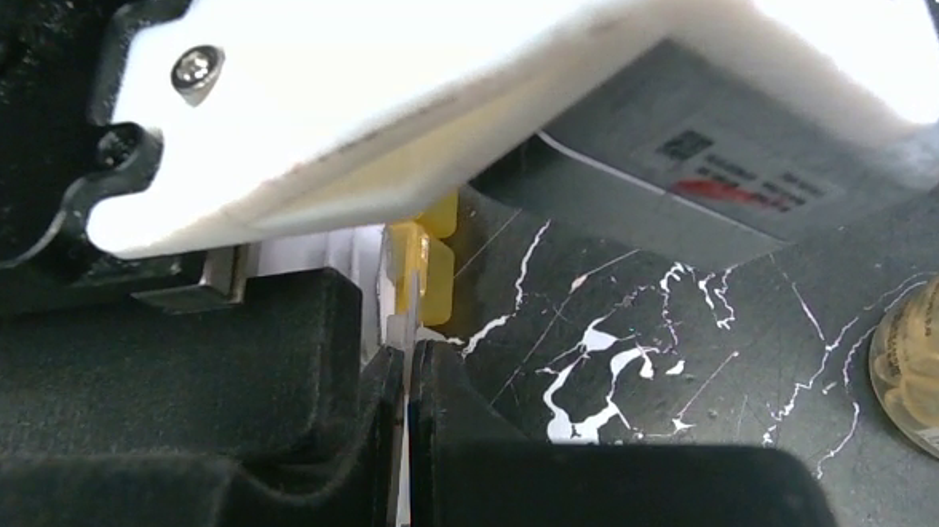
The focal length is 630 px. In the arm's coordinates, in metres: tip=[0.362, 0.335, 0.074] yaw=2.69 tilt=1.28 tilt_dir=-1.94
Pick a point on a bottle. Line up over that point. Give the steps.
Bottle: pixel (914, 339)
Spot straight below the gripper: (411, 352)
Gap right in the picture ≈ 0.114 m
Gap up in the picture ≈ 0.000 m
Picture right, in the arm's axes = (cos(yaw), sin(yaw)) = (cos(2.69), sin(2.69)) = (-0.900, 0.436)
Picture up, in the arm's axes = (-sin(yaw), cos(yaw)) = (-0.436, -0.900)
Move = gap right × picture right + gap up × picture up = 0.114 × (-0.900, 0.436) + 0.000 × (-0.436, -0.900) = (-0.103, 0.050) m
Target = tip + move = (0.362, 0.335) + (-0.103, 0.050) = (0.259, 0.385) m
Length of the move = √((-0.103)² + 0.050²) = 0.114 m
Lined up before moving (within 0.02 m)? 0.114 ≥ 0.02, so no
